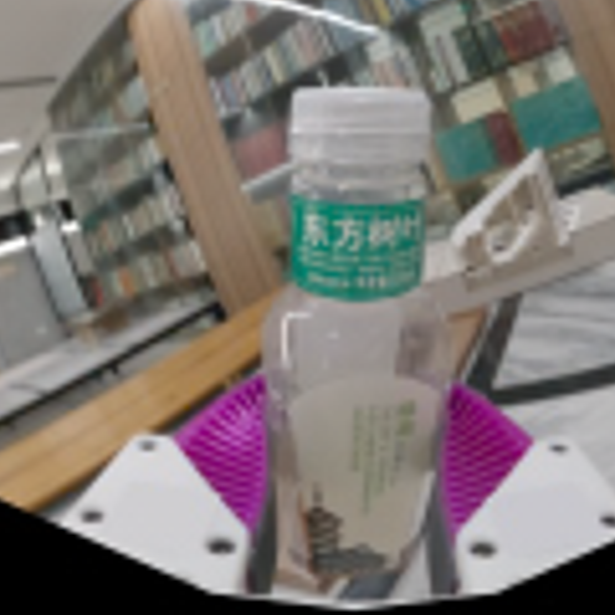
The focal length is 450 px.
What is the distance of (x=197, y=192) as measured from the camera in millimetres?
3313

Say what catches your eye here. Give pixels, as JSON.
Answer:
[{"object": "clear plastic water bottle", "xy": [361, 325]}]

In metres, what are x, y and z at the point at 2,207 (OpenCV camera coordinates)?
(-5.182, -1.294, 6.093)

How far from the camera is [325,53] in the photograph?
2.319 meters

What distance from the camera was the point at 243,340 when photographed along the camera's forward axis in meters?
1.685

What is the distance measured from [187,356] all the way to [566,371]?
1.517 metres

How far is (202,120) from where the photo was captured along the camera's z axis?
3017 millimetres

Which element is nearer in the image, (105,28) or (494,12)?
(494,12)

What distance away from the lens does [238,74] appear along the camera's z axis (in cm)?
269.5

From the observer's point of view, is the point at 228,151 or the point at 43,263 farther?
the point at 43,263

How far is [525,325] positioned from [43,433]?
1553 mm

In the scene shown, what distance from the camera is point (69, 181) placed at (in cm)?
446.0

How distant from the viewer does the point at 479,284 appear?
851 millimetres

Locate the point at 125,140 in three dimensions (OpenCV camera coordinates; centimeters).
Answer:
(-168.6, -140.8, 362.2)

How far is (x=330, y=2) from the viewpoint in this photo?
216.2cm

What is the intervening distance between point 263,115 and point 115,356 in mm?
1770

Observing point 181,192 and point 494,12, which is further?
point 181,192

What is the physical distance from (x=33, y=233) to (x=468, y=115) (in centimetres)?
689.8
